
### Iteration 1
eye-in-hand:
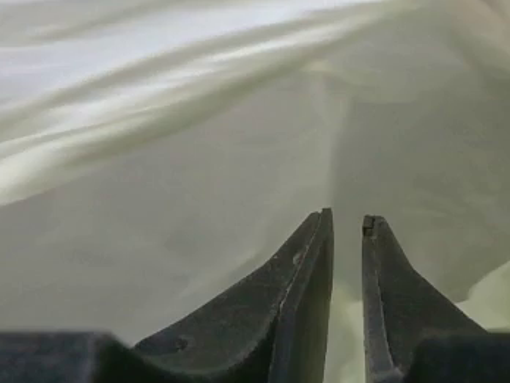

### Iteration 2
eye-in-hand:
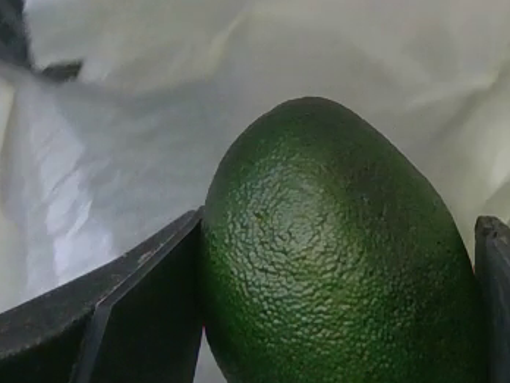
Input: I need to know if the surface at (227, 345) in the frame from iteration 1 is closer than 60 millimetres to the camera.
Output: no

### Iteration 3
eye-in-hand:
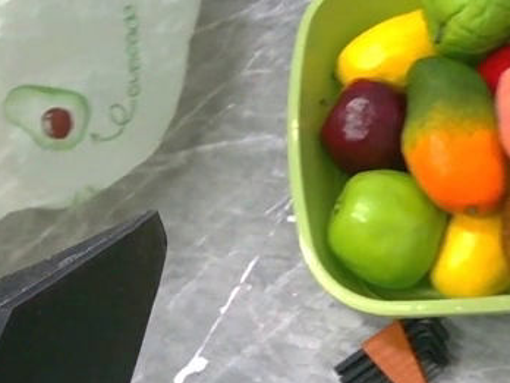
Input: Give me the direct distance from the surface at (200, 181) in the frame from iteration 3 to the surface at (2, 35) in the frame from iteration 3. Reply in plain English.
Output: I'd say 189 millimetres.
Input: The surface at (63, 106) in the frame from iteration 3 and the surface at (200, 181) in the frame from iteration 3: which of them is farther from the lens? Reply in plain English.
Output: The surface at (200, 181) in the frame from iteration 3 is the farther one.
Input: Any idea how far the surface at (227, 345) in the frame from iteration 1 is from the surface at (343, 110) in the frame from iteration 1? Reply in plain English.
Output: My estimate is 138 millimetres.
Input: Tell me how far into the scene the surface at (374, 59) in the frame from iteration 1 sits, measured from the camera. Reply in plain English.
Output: Roughly 204 millimetres from the viewpoint.
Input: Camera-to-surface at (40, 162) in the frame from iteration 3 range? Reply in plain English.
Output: Maybe 476 millimetres.
